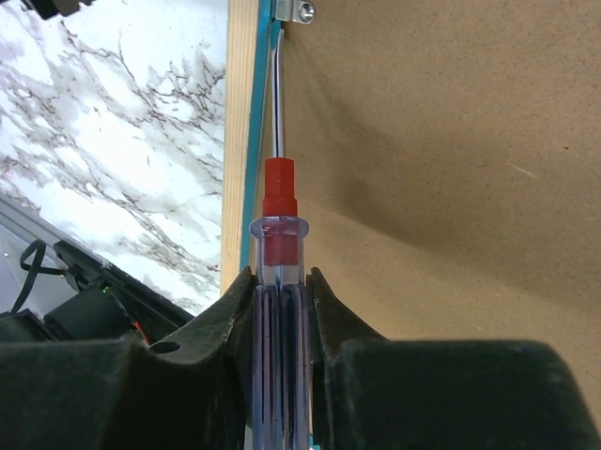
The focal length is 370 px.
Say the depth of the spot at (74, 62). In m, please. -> 0.242m or so.
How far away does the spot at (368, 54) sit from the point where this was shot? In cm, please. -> I'd estimate 13.5cm.
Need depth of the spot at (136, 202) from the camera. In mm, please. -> Maybe 287mm.
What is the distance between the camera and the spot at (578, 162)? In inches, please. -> Looks like 4.6in.
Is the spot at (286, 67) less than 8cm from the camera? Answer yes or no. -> No.
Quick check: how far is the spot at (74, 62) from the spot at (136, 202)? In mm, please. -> 104mm or so.
